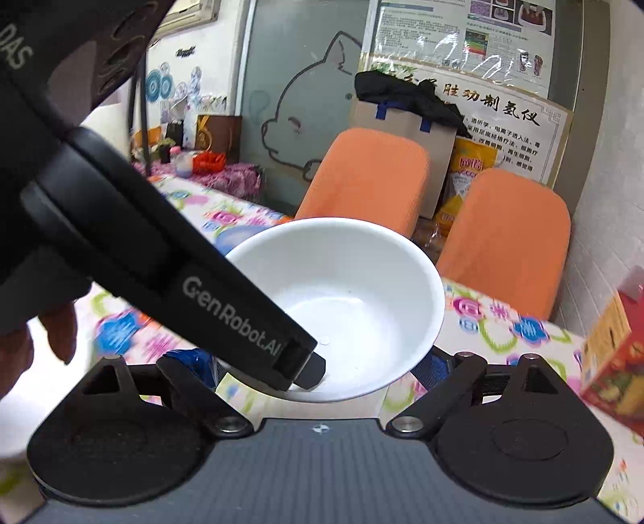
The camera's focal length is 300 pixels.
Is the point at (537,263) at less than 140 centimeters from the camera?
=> yes
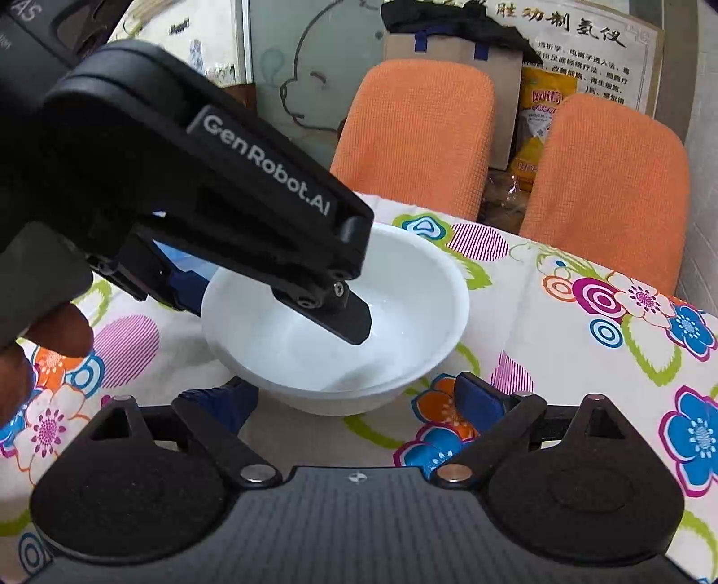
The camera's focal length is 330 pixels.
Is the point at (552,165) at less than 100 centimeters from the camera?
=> yes
